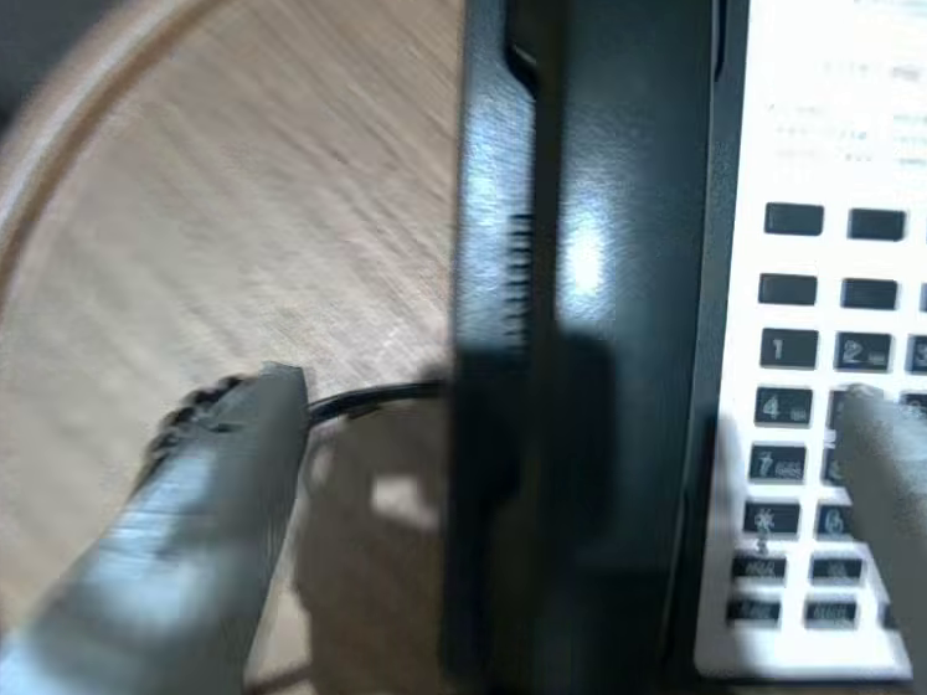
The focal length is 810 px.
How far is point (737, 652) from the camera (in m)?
0.24
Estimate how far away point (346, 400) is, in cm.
26.0
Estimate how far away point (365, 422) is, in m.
0.26
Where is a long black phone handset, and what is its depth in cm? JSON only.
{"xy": [592, 58], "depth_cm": 18.8}
